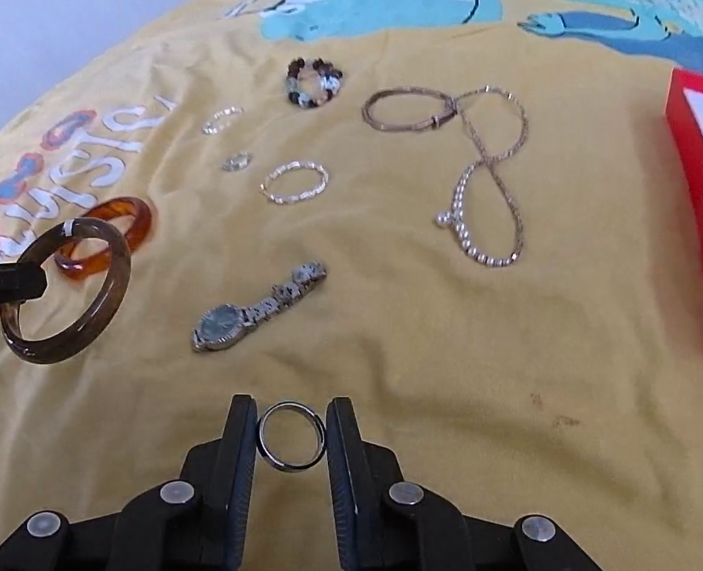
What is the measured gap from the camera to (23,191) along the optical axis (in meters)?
0.337

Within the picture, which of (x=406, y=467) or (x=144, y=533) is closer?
(x=144, y=533)

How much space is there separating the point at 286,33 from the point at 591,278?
0.449 m

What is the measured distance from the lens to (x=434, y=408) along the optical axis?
0.503ft

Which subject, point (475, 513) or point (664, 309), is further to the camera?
point (664, 309)

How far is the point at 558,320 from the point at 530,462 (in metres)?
0.062

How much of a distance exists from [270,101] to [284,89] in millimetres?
19

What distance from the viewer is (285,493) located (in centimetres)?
13.9

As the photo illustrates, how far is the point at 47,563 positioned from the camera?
1.80 inches

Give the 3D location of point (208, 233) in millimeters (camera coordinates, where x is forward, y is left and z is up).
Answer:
(242, 82, 30)

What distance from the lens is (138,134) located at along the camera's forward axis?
0.351m

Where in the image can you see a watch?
(252, 311)

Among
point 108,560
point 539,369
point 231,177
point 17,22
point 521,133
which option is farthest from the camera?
point 17,22

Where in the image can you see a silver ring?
(292, 439)

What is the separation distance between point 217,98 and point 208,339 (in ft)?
0.912

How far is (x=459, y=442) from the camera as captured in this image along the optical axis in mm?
143

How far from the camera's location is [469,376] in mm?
159

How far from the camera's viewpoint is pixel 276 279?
210 mm

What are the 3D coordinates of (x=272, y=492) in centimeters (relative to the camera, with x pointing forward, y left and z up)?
(14.0, 2.6, -7.3)

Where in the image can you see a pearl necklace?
(486, 197)
